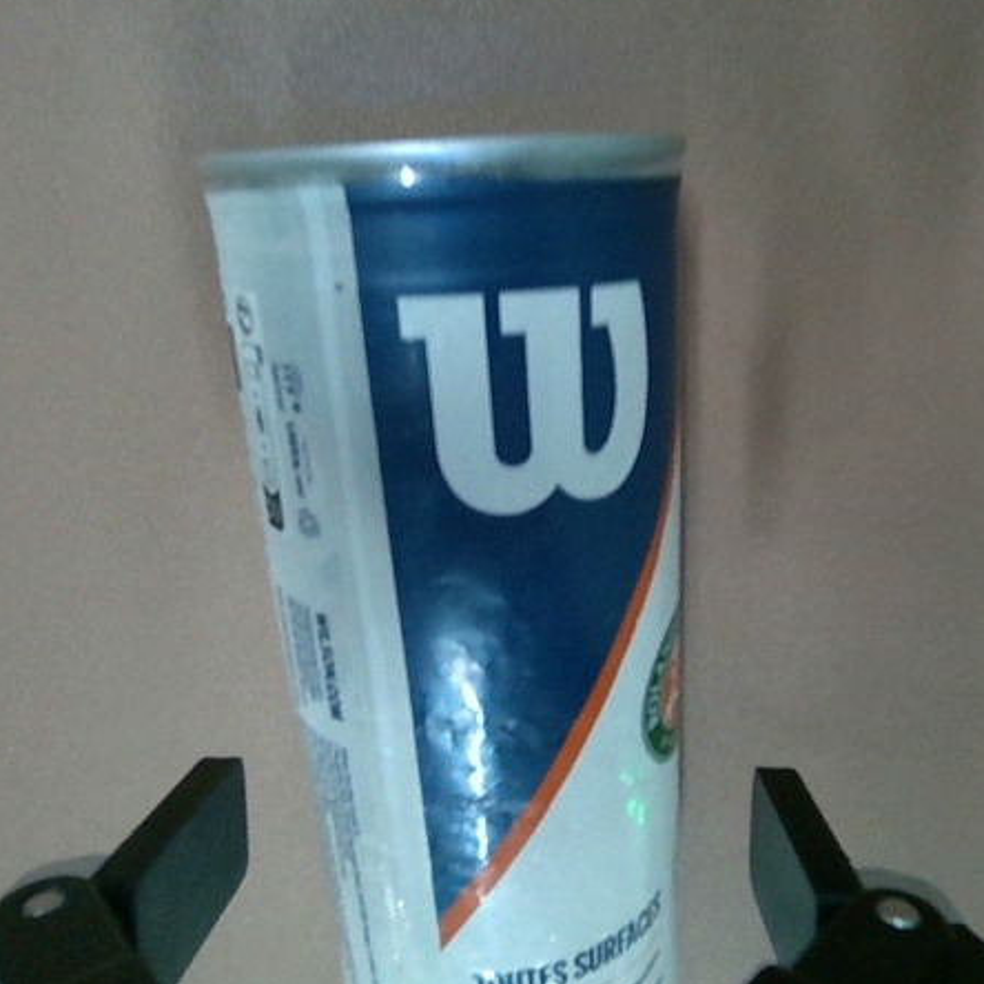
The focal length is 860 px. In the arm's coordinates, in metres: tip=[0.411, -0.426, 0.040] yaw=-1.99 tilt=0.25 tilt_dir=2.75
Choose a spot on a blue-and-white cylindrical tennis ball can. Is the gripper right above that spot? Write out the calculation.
Blue-and-white cylindrical tennis ball can: at (482, 612)
Where the gripper would land: (500, 815)
Gap right in the image: about 0.001 m
Gap up in the image: about 0.055 m
Image right, in the arm's axes = (cos(yaw), sin(yaw)) = (cos(-1.99), sin(-1.99)) = (-0.407, -0.913)
Image up, in the arm's axes = (-sin(yaw), cos(yaw)) = (0.913, -0.407)
Move = gap right * image right + gap up * image up = 0.001 * (-0.407, -0.913) + 0.055 * (0.913, -0.407) = (0.050, -0.023) m
Goal = tip + move = (0.411, -0.426) + (0.050, -0.023) = (0.461, -0.449) m
Length of the move = sqrt(0.050^2 + (-0.023)^2) = 0.055 m
Lined up (within 0.02 m)? 0.055 >= 0.02, so no
